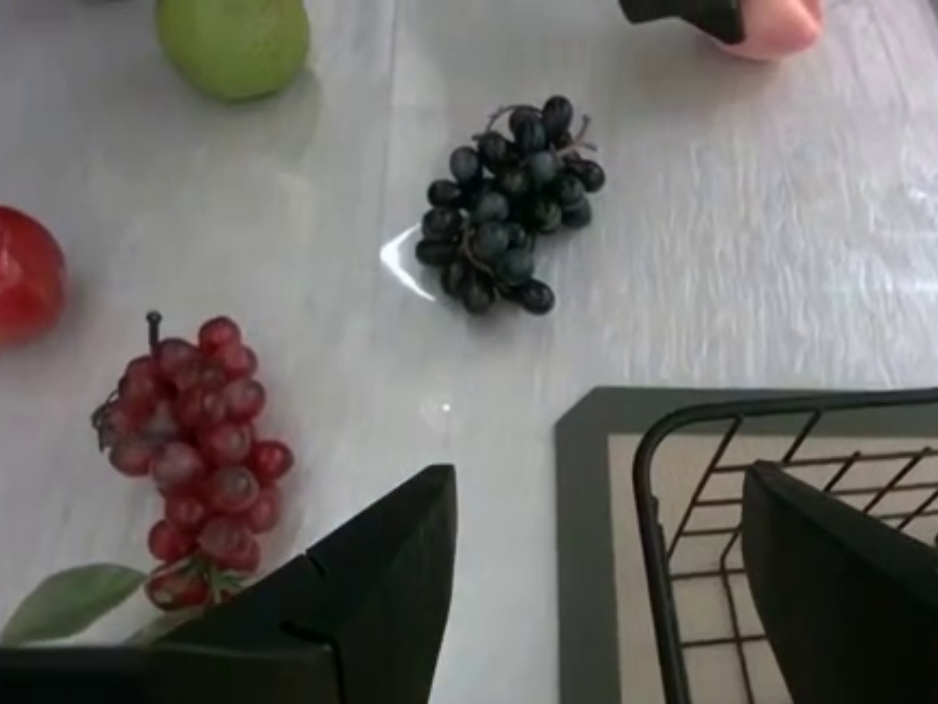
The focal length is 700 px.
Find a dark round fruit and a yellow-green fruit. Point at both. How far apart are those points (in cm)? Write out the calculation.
Dark round fruit: at (435, 255), depth: about 35.5 cm
Yellow-green fruit: at (235, 41), depth: about 37.7 cm
Offset in the image plane: about 16.5 cm
Depth offset = 37.7 - 35.5 = 2.2 cm
Straight-line distance = sqrt(offset in the image plane^2 + depth offset^2) = sqrt(16.5^2 + 2.2^2) = 16.6 cm
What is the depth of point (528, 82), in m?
0.441
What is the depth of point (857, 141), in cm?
43.4
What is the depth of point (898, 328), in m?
0.372
